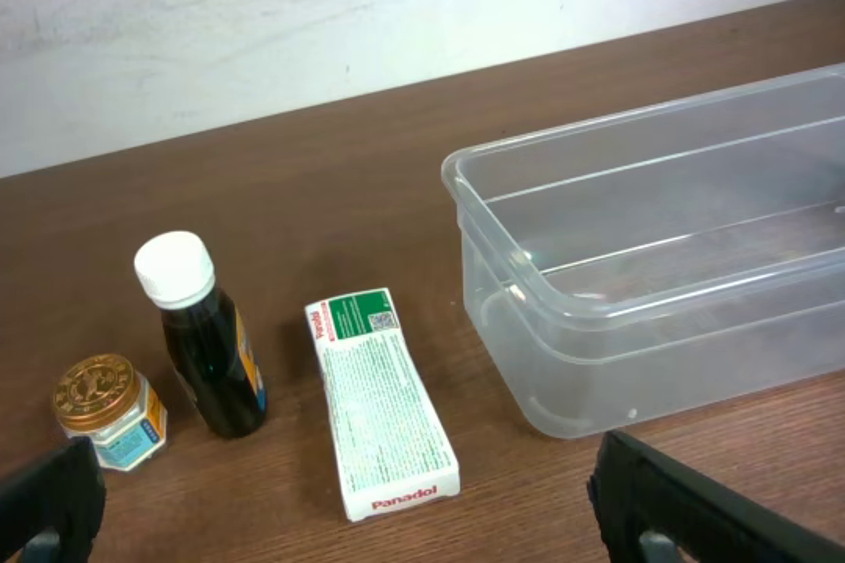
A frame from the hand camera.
Side to side, the width of the bottle near (202, 322) is about 3.4 centimetres.
From where the picture was taken, the container near (654, 218) is about 32.5 centimetres away.
